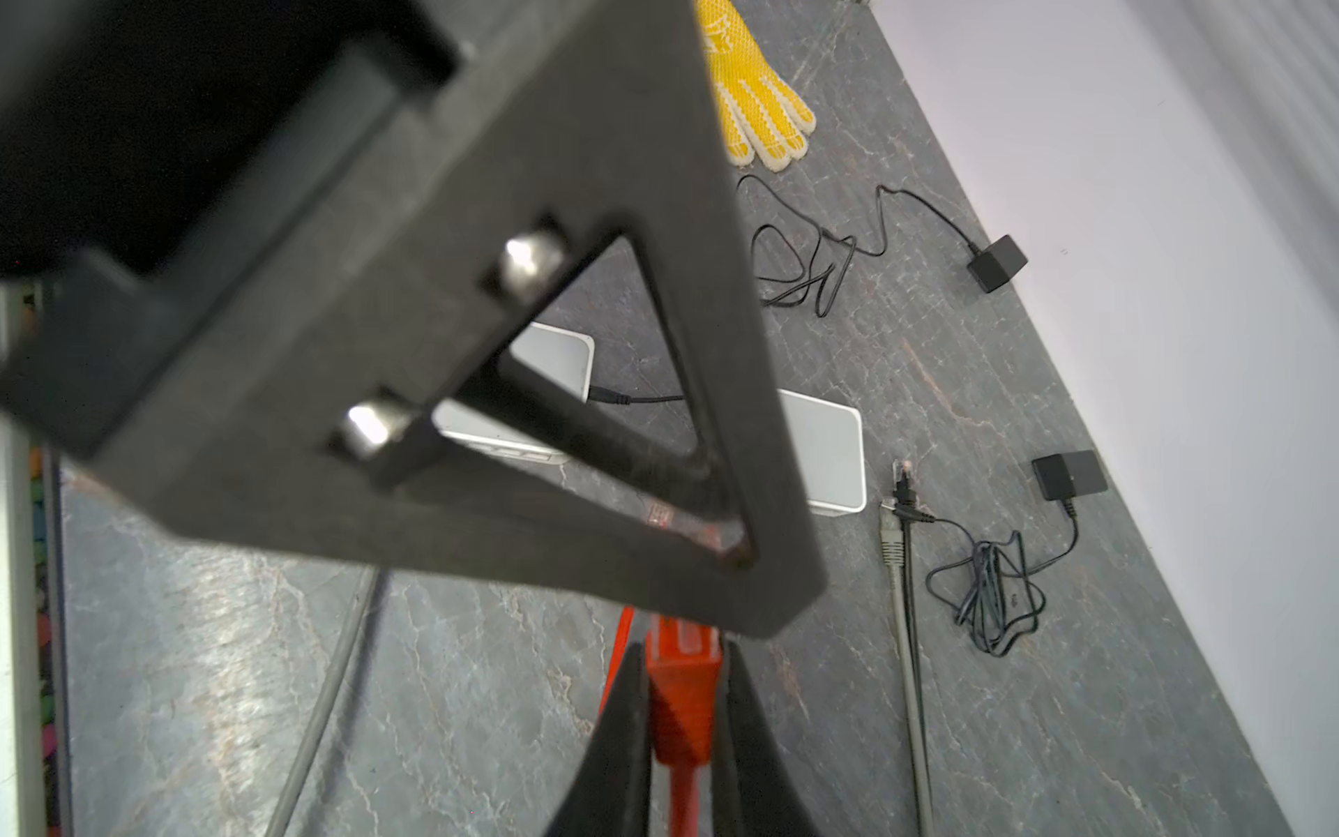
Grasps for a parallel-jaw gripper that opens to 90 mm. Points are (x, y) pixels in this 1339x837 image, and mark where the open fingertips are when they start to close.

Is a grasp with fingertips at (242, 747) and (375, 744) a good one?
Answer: Yes

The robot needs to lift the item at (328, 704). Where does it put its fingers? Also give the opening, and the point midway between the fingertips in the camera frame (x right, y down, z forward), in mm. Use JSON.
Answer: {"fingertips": [[281, 707], [366, 707]], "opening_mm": 31, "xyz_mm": [-150, 122, 200]}

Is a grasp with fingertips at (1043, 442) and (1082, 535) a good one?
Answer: Yes

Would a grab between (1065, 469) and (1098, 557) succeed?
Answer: No

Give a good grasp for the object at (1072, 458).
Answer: [[1050, 446], [1082, 532]]

